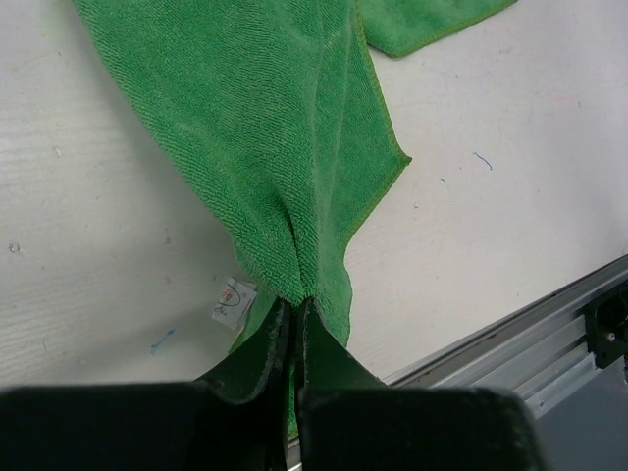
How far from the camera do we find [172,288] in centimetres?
20.1

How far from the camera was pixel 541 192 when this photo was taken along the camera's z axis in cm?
33.2

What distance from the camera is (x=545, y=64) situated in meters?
0.321

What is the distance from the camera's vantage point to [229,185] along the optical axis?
16.4cm

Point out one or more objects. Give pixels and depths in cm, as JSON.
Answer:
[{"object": "cloth", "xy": [266, 129], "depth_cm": 17.9}, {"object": "small white label", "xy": [233, 301], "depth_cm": 21.6}]

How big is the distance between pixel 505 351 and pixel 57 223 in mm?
335

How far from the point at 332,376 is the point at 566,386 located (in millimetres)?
394

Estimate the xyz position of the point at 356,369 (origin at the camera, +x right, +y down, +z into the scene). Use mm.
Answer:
(8, 28, 81)

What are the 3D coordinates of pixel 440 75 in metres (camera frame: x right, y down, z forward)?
(0.085, -0.116, 0.270)

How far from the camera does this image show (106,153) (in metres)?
0.182

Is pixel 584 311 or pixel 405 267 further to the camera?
pixel 584 311

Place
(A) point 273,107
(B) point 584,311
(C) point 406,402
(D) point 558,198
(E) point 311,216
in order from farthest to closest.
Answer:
1. (B) point 584,311
2. (D) point 558,198
3. (A) point 273,107
4. (E) point 311,216
5. (C) point 406,402

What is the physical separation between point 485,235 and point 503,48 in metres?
0.148

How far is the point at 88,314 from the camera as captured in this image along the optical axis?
0.184 meters

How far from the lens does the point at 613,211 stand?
387mm

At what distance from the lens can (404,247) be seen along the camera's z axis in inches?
10.57

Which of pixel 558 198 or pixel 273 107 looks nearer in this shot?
pixel 273 107

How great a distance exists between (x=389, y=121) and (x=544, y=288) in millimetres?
224
